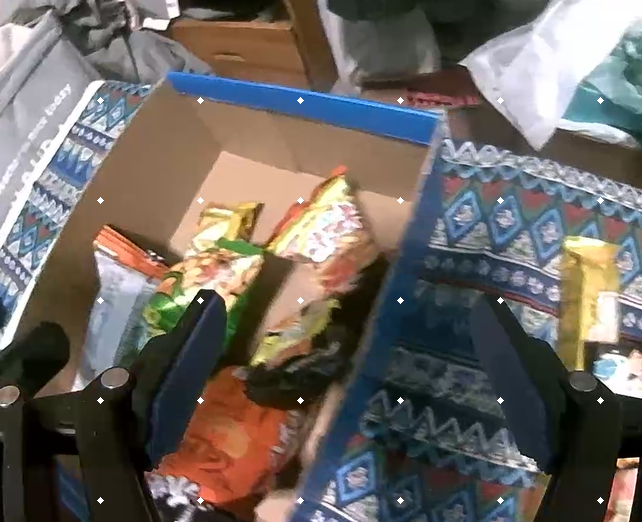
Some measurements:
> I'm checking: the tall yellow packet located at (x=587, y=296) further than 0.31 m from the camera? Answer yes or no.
no
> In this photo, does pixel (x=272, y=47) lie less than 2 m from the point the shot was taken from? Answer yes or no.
yes
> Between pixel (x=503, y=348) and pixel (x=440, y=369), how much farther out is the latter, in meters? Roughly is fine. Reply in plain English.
Depth difference is 0.16 m.
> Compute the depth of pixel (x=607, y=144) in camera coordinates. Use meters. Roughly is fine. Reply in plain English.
Depth: 0.33 m.
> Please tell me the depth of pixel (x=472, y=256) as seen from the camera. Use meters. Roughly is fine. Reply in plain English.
Estimated at 0.27 m.
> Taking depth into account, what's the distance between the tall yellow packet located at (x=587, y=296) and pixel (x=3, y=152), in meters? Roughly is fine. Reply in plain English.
Estimated: 0.67 m.
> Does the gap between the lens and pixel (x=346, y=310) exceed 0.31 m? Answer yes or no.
no
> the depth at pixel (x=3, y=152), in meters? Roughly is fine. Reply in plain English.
About 0.42 m from the camera.
